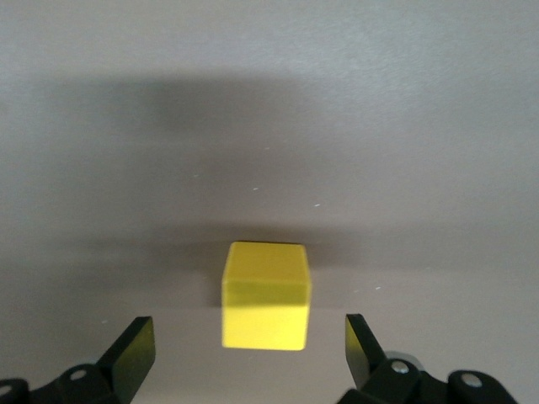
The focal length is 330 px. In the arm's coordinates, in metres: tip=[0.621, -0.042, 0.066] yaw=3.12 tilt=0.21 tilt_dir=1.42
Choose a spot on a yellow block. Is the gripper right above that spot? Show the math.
Yellow block: at (266, 279)
Spot straight below the gripper: (253, 290)
Offset right in the image ≈ 0.008 m
Offset up in the image ≈ 0.005 m
Image right, in the arm's axes = (cos(yaw), sin(yaw)) = (cos(3.12), sin(3.12)) = (-1.000, 0.022)
Image up, in the arm's axes = (-sin(yaw), cos(yaw)) = (-0.022, -1.000)
Move = offset right × image right + offset up × image up = 0.008 × (-1.000, 0.022) + 0.005 × (-0.022, -1.000) = (-0.008, -0.005) m
Goal = tip + move = (0.621, -0.042) + (-0.008, -0.005) = (0.613, -0.047) m
Distance to move = √((-0.008)² + (-0.005)²) = 0.009 m
Lined up (within 0.02 m)? 0.009 < 0.02, so yes
